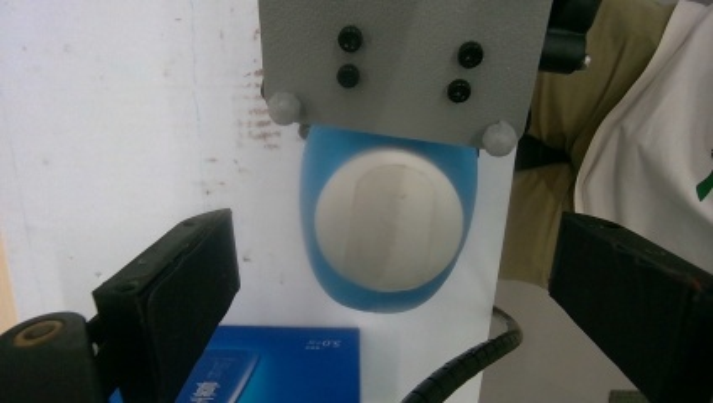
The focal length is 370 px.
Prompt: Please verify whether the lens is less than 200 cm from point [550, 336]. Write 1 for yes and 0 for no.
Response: 1

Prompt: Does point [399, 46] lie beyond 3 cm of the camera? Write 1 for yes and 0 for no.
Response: 1

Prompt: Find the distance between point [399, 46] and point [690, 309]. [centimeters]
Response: About 7.0 cm, straight-line.

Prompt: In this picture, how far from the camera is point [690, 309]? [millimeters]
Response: It's about 61 mm away.

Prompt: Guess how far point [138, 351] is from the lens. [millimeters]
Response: Roughly 63 mm.

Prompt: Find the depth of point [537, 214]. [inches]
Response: Depth: 18.7 in.

